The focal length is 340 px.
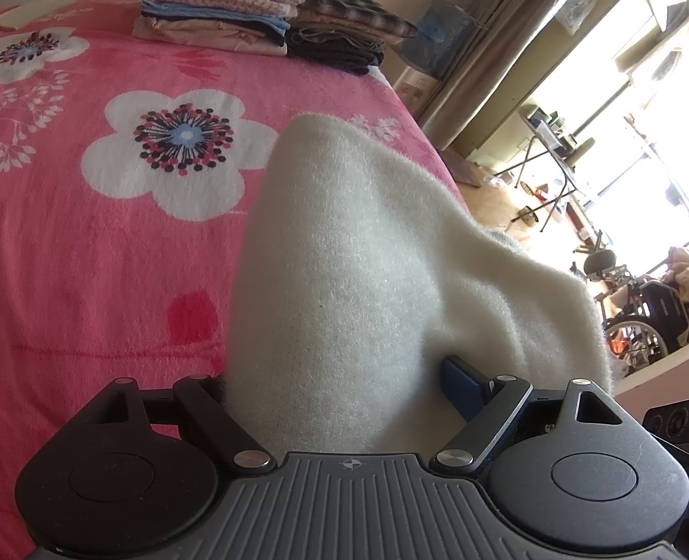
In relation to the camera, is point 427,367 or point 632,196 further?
point 632,196

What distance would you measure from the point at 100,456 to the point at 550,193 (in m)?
3.128

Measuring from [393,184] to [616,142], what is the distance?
10.306 ft

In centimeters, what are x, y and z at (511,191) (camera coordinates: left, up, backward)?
(-115.8, 61.4, -214.3)

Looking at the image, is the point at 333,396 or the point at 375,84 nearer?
the point at 333,396

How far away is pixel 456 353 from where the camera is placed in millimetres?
141

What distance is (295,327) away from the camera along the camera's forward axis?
0.114 metres

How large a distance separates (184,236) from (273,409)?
0.810ft

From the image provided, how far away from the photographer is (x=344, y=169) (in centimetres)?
14.8

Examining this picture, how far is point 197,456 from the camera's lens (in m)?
0.062

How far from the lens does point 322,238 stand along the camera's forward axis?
0.129 metres

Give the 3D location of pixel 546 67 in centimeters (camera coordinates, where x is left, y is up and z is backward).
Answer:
(-110.1, 117.2, -137.8)

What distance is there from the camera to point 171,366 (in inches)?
9.37

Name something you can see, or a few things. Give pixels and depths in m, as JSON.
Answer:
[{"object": "wheelchair", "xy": [645, 316], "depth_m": 1.188}, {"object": "pink flowered bedspread", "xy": [100, 252], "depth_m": 0.242}, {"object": "fluffy white garment", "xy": [352, 271], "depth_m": 0.129}]

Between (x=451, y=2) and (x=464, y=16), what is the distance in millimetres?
220

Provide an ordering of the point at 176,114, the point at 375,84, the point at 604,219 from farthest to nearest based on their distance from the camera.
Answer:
the point at 604,219
the point at 375,84
the point at 176,114

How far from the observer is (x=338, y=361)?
0.114m

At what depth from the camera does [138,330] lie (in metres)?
0.236
